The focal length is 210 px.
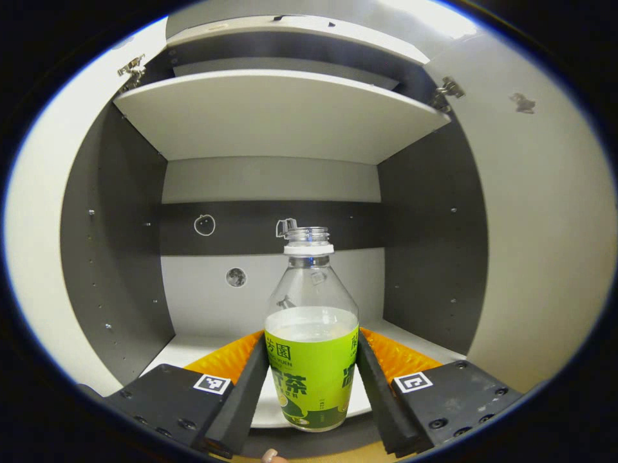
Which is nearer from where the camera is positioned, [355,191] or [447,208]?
[447,208]

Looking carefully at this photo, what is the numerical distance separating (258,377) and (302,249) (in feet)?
0.30

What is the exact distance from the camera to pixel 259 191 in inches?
15.95

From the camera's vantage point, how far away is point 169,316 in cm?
33.6

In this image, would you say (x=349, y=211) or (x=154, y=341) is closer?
(x=154, y=341)

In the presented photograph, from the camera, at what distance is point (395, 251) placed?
1.382 ft

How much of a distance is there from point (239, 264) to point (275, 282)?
0.273 ft

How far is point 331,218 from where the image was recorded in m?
0.43

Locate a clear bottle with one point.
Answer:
(311, 283)

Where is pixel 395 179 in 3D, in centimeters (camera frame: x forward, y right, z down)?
(41.0, 18.9, -13.1)

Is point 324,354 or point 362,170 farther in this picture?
point 362,170

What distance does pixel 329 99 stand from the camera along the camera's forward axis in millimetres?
231

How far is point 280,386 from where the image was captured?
99 millimetres

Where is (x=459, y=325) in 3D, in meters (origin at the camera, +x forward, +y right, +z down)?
(0.228, 0.237, 0.168)

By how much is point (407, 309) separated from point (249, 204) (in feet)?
1.34

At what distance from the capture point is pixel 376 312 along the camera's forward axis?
449mm

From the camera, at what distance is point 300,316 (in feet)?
0.34

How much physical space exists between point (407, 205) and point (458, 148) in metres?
0.17
